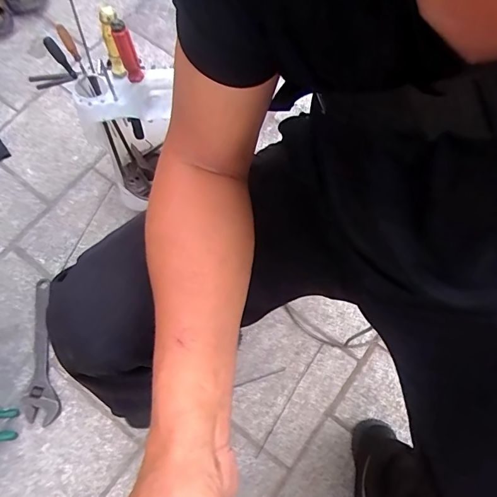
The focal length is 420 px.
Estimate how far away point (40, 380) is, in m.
0.855
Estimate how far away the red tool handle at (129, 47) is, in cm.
62.4
